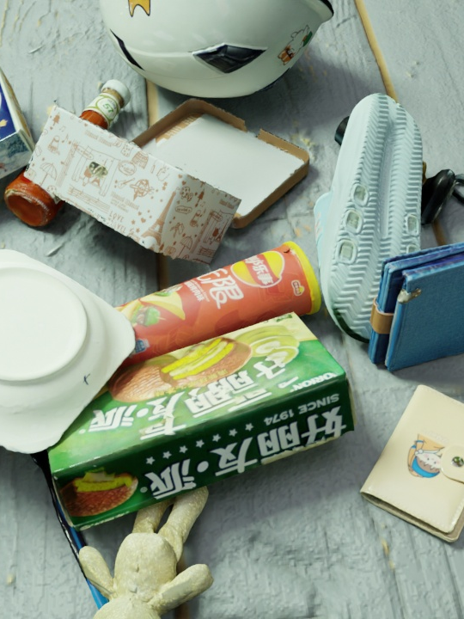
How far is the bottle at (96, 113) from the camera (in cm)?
87.4
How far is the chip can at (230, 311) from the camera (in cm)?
72.1
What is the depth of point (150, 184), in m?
0.753
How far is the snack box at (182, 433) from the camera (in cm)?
64.6
